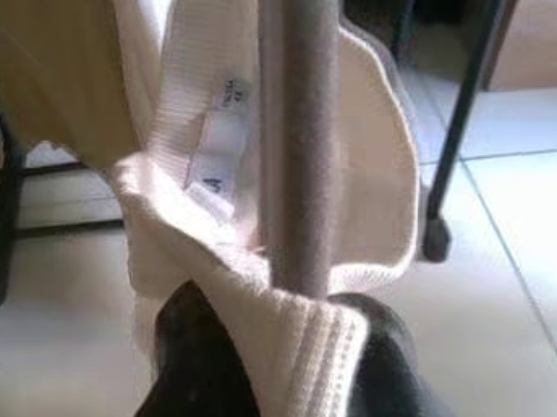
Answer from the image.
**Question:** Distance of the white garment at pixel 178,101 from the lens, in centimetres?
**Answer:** Approximately 12.9 cm

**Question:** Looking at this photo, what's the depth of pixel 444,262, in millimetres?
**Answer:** Approximately 970 mm

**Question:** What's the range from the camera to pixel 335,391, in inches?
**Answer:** Approximately 2.3 in

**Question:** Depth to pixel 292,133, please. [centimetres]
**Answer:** Approximately 6.5 cm

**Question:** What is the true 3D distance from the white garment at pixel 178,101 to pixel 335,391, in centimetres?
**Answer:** Approximately 8.4 cm

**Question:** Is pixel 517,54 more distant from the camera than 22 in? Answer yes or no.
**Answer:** Yes

